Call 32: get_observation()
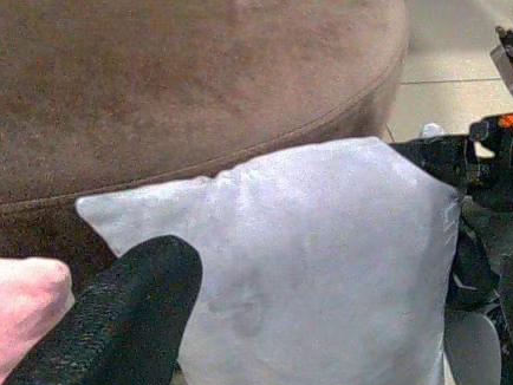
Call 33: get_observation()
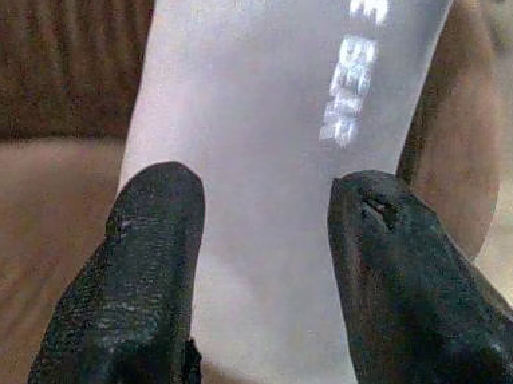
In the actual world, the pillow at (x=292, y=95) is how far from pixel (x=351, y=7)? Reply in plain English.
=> Roughly 7.1cm in a straight line.
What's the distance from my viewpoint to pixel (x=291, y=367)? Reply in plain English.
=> 43.5cm, roughly.
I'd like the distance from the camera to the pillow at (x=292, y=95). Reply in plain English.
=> Close to 38.6cm.
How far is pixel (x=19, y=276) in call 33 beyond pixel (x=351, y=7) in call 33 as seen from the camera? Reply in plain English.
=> Around 19.2cm, I think.
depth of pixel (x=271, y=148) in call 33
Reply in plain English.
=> 39.7cm from the camera.
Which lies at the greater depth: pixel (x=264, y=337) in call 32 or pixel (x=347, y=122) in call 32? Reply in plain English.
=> Pixel (x=347, y=122) in call 32, by depth.
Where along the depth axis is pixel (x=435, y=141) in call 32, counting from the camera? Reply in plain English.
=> Looks like 33.0cm.
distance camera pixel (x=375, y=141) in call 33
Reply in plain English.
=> Approximately 38.5cm.
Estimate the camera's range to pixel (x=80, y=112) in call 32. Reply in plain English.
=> 31.9cm or so.
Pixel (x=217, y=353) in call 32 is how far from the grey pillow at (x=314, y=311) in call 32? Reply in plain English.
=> Approximately 7.2cm.
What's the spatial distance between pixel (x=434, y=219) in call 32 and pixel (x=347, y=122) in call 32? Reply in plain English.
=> Best guess: 11.4cm.
